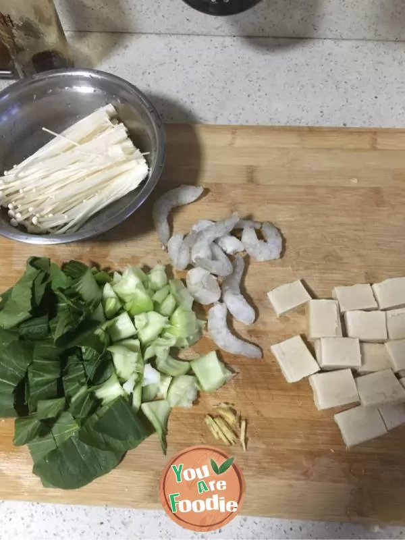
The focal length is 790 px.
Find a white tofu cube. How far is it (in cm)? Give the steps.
Pixel: (360, 425)
Opposite edges: (339, 426), (383, 423)
Size in the image = √((383 - 339)² + (426 - 423)²) = 44 px
Actual size ≈ 3.8 cm
Distance from the camera = focal length · actual size / size in the image = 790 · 3.8 / 44 = 68.2 cm
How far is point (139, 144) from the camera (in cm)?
76.3
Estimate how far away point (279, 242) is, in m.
0.73
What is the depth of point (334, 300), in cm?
71.4
